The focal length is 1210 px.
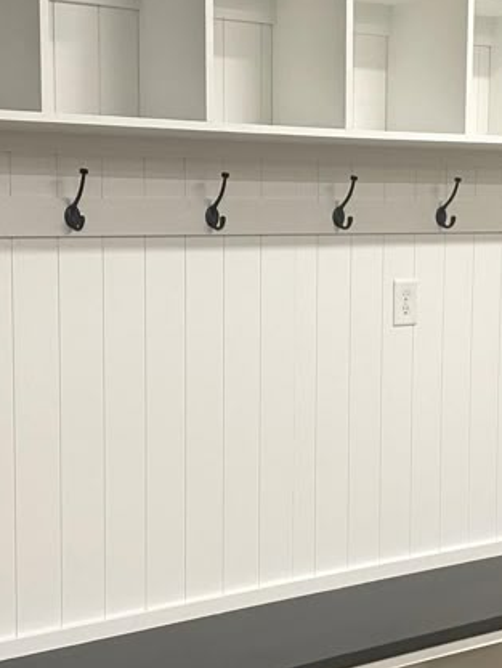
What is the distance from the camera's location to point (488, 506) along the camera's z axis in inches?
126

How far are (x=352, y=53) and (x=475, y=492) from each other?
124 cm

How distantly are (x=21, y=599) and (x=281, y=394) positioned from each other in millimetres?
741

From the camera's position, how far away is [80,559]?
2573 millimetres

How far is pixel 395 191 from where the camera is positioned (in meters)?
2.92

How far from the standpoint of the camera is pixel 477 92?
305 centimetres

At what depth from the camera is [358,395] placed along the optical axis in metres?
2.93

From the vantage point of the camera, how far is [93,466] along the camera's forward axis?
2.58 meters

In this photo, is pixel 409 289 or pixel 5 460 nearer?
pixel 5 460

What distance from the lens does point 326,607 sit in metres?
2.79

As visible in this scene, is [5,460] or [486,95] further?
[486,95]

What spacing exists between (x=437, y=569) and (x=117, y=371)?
1047mm

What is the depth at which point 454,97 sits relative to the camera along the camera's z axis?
2685 millimetres

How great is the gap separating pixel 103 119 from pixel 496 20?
1.27 meters

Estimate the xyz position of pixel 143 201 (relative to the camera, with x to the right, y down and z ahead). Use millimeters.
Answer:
(-225, -279, 2563)

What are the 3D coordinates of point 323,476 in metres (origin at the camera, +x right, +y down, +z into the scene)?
(0.17, 0.34, 2.90)

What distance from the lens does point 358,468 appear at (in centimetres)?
295

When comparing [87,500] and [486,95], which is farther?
[486,95]

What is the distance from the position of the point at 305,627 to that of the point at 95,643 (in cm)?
46

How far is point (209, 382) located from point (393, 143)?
0.67 m

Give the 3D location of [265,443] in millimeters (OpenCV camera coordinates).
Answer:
(34, 254, 2802)
